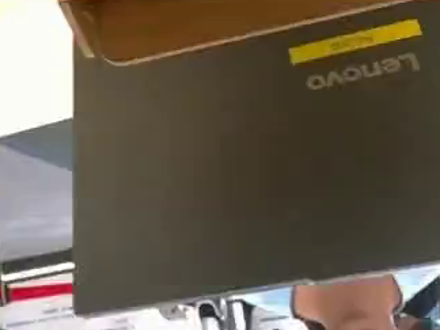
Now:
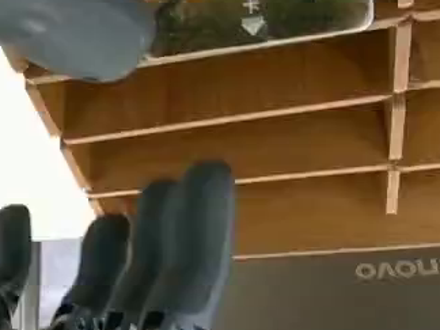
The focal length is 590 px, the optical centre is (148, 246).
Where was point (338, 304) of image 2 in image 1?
[294, 115]
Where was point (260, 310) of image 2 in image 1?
[223, 133]
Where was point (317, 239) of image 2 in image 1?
[273, 17]
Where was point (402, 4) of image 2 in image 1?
out of view
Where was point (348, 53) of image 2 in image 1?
out of view
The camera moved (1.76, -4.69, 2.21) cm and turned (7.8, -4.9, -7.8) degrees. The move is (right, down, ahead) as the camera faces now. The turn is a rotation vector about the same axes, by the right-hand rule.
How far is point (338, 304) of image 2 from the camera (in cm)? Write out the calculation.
Match in image 1: (294, 115)
Lens distortion: small
Corrected for the turn = (294, 115) rotated by (-7.8, 4.9, 7.8) degrees = (357, 219)
Disparity in y = 219 - 304 = -85 px
Pixels from centre = 219 - 246 = -27 px
Depth = (focal length * move down - pixels from centre * move ahead) / disparity = (590 * (-4.69) - (-27) * 2.21) / (-85) = (-2767.1 - (-59.67)) / (-85) = -2707.43 / (-85) = 31.9 cm
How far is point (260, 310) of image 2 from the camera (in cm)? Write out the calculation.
Match in image 1: (223, 133)
Lens distortion: small
Corrected for the turn = (223, 133) rotated by (-7.8, 4.9, 7.8) degrees = (283, 228)
Disparity in y = 228 - 310 = -82 px
Pixels from centre = 228 - 246 = -18 px
Depth = (focal length * move down - pixels from centre * move ahead) / disparity = (590 * (-4.69) - (-18) * 2.21) / (-82) = (-2767.1 - (-39.78)) / (-82) = -2727.32 / (-82) = 33.3 cm
